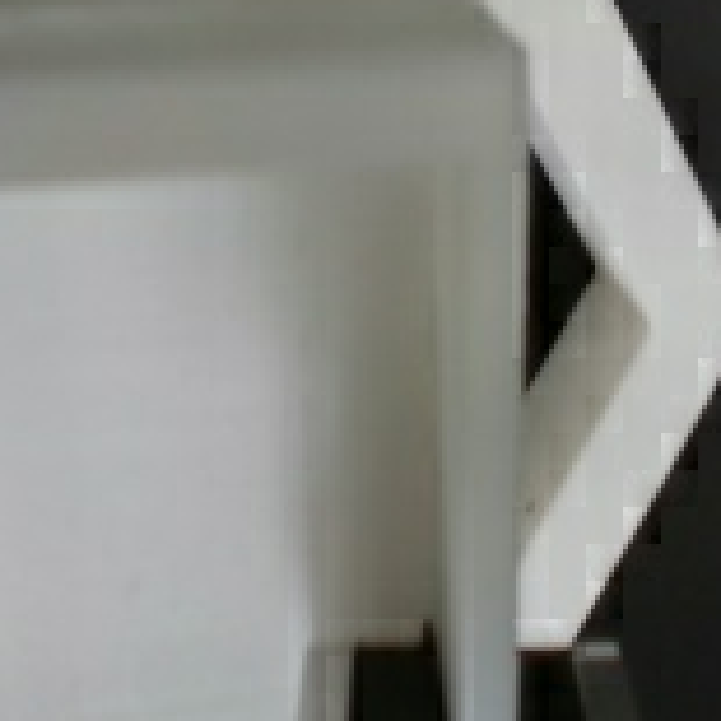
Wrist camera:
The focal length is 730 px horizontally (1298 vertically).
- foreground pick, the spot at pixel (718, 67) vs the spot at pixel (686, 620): the spot at pixel (718, 67)
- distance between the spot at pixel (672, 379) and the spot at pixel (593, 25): 5.4 cm
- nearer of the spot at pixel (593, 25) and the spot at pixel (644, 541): the spot at pixel (593, 25)
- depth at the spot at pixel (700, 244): 16.8 cm
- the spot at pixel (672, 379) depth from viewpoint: 17.4 cm
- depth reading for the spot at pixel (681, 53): 18.9 cm
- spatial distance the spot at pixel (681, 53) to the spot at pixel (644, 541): 8.1 cm
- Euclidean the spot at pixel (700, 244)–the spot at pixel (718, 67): 4.1 cm
